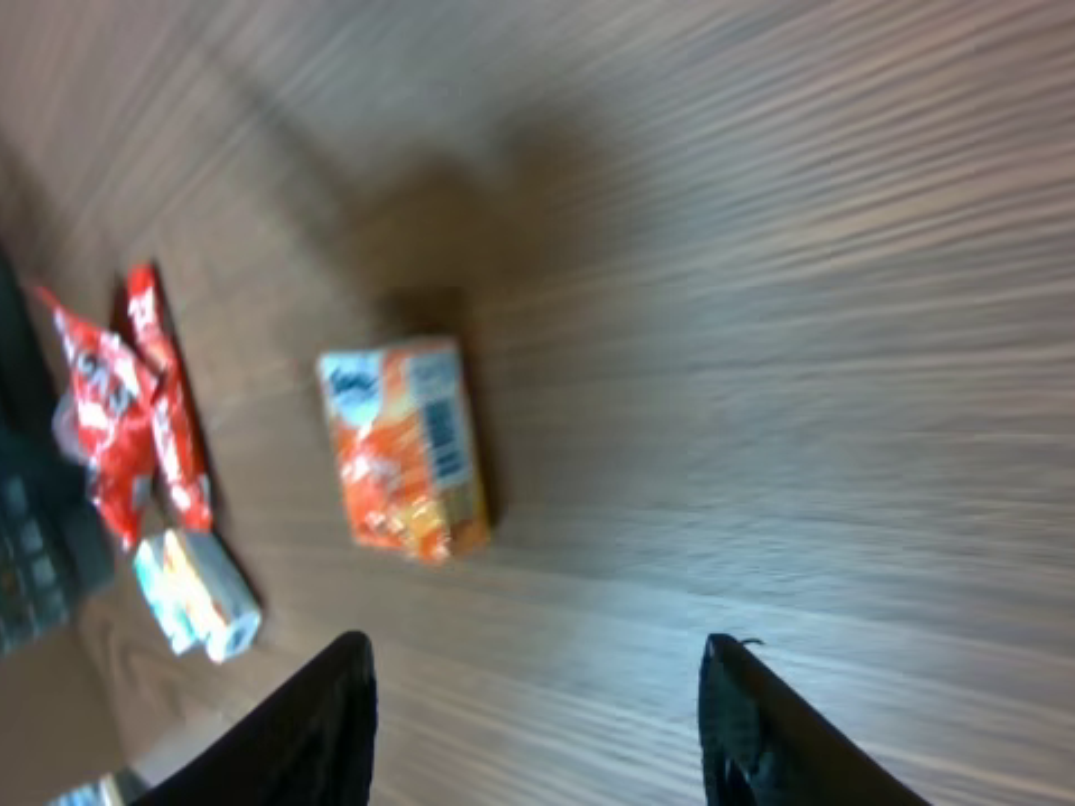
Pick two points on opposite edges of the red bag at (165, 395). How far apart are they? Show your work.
True size ≈ 15.4 cm
Edge pixels: (133, 269), (199, 529)
Apparent size = √((199 − 133)² + (529 − 269)²) = 268 px
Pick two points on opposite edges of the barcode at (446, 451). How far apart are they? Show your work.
True size ≈ 2.8 cm
Edge pixels: (437, 400), (452, 482)
Apparent size = √((452 − 437)² + (482 − 400)²) = 83 px
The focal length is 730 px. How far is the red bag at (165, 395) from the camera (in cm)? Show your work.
Depth = focal length × true size / apparent size = 730 × 15.4 / 268 = 41.9 cm
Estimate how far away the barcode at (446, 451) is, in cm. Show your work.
Depth = focal length × true size / apparent size = 730 × 2.8 / 83 = 24.6 cm
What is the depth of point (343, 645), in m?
0.086
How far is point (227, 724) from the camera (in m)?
0.551
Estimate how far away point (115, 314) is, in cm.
46.2
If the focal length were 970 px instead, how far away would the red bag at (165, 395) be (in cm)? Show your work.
Depth = focal length × true size / apparent size = 970 × 15.4 / 268 = 55.7 cm
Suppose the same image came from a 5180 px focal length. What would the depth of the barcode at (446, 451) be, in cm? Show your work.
Depth = focal length × true size / apparent size = 5180 × 2.8 / 83 = 174.7 cm
